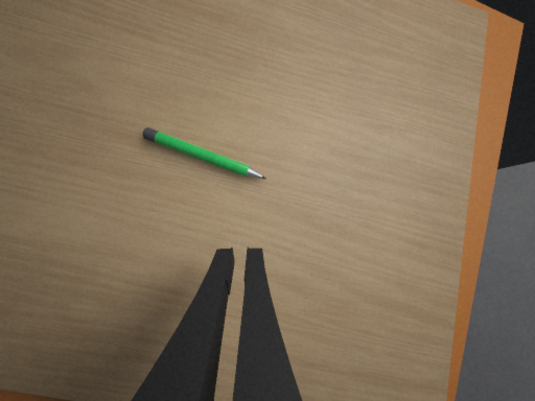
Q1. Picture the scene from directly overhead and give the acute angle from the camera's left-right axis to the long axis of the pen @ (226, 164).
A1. 20°

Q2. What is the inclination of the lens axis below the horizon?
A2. 80°

